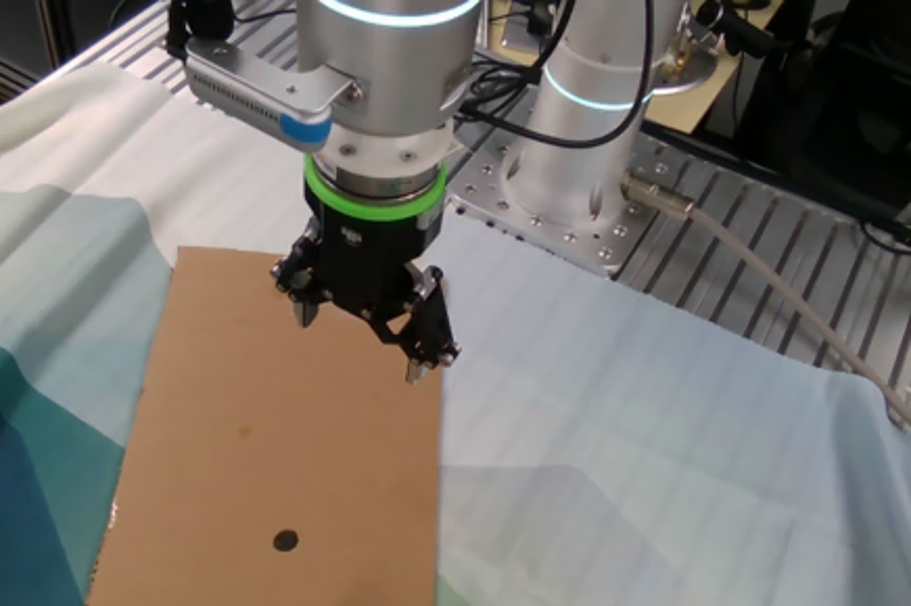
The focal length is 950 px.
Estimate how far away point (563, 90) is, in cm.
102.8
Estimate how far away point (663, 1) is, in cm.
92.6
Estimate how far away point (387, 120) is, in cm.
51.4
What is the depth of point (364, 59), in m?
0.484
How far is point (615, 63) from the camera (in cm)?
97.6
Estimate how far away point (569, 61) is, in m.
1.001
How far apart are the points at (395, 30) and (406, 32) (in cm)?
0.7
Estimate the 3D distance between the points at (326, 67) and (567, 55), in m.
0.566
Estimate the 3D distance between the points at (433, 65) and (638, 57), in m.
0.549
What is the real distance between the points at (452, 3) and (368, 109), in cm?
7.3
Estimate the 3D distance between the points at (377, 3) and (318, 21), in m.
0.041
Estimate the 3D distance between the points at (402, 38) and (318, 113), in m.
0.071
